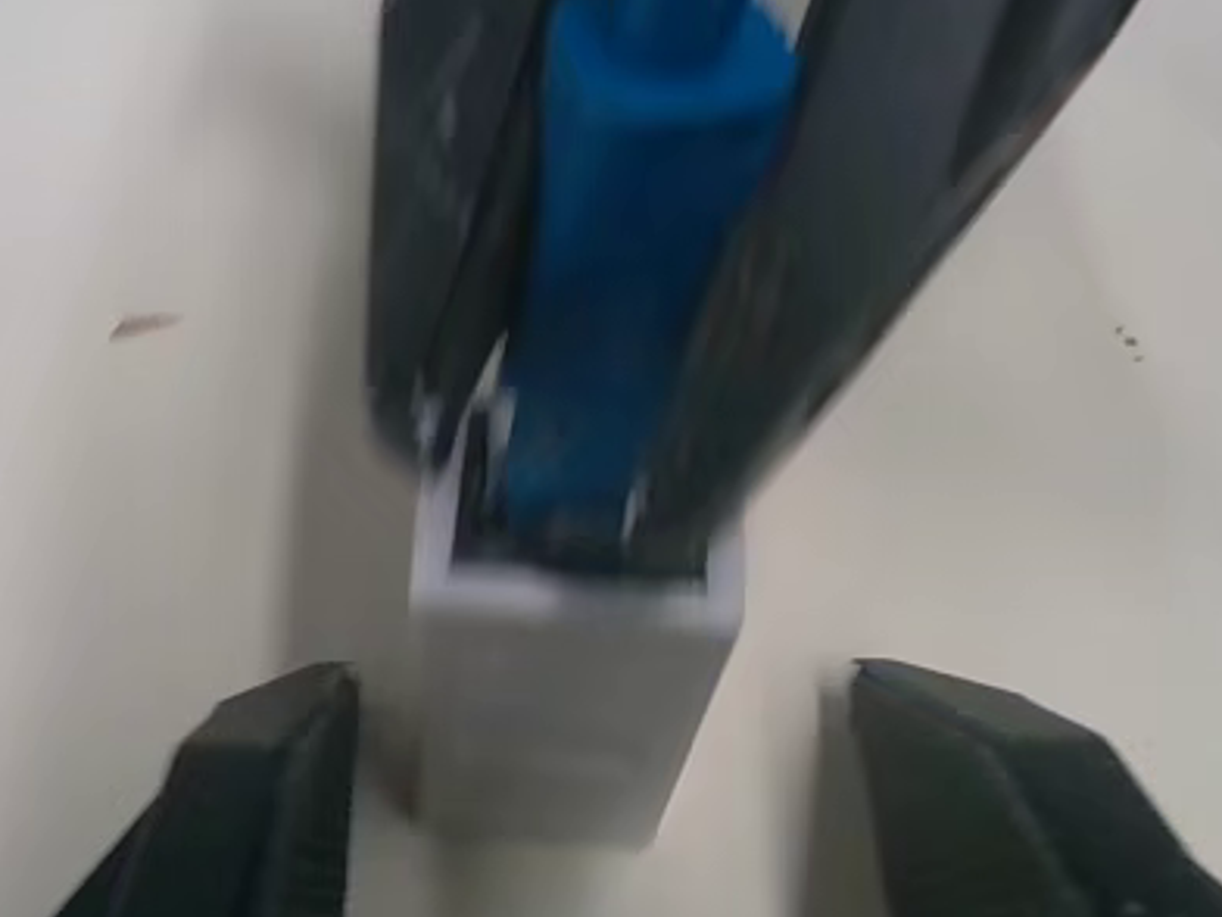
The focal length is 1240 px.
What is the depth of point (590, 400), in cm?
6.8
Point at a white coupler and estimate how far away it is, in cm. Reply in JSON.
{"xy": [568, 678], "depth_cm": 8.0}
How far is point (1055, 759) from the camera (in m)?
0.077
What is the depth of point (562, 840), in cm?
9.8
